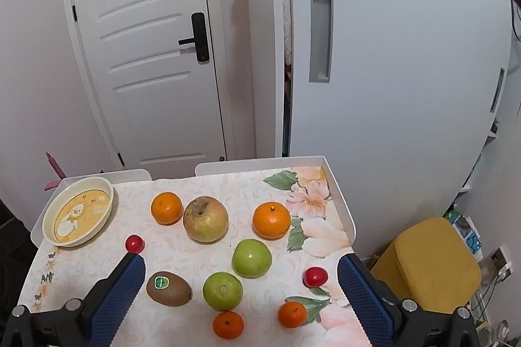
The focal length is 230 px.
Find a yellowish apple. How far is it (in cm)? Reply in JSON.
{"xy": [206, 219], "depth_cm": 32.9}
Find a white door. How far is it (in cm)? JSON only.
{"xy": [150, 60], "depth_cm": 101.7}
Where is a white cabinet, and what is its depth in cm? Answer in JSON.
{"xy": [369, 49], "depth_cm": 35.1}
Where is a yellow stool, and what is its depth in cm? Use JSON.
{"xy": [429, 264], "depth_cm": 56.3}
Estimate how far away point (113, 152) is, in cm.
140.1
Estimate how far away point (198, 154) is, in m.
1.48
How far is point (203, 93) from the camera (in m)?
1.18
